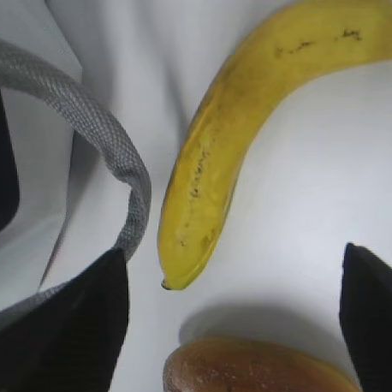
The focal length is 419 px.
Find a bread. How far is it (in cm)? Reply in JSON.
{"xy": [262, 377], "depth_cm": 22.5}
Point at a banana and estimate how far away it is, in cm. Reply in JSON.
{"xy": [244, 129], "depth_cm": 20.8}
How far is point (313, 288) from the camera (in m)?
0.254
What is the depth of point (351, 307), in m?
0.110
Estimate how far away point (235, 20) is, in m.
0.227
